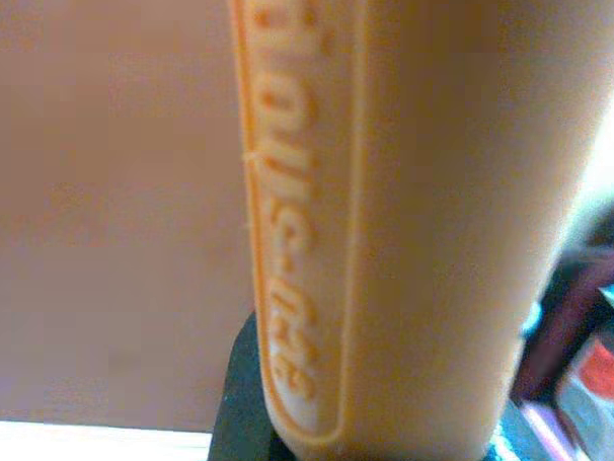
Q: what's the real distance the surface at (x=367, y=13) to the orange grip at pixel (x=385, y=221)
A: It comes to 20 millimeters.
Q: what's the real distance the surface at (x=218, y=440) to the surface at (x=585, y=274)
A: It comes to 966 millimeters.
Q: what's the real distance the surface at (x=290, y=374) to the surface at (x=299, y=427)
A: It comes to 9 millimeters.
